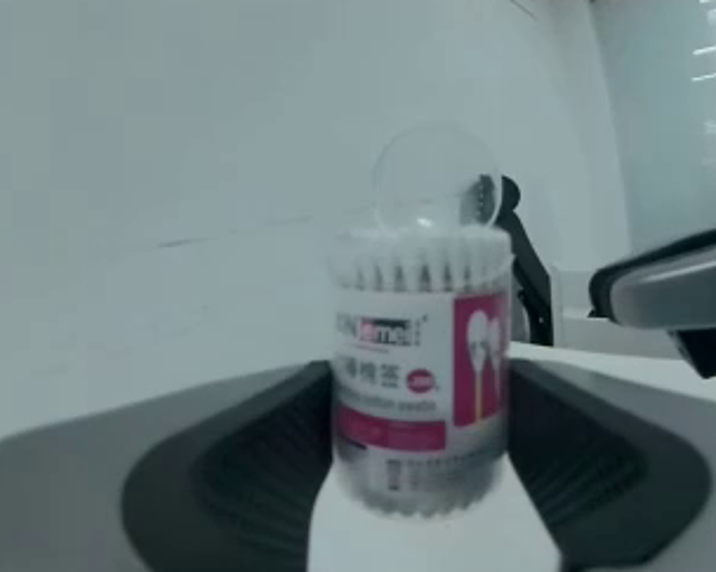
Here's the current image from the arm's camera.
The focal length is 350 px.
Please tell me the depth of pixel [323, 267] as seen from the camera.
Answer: I'd estimate 0.85 metres.
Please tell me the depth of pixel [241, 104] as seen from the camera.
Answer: Pixel [241, 104] sits about 0.68 metres away.
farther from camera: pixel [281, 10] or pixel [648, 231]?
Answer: pixel [648, 231]
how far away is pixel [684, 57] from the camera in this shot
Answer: The camera is 1.41 metres from pixel [684, 57].
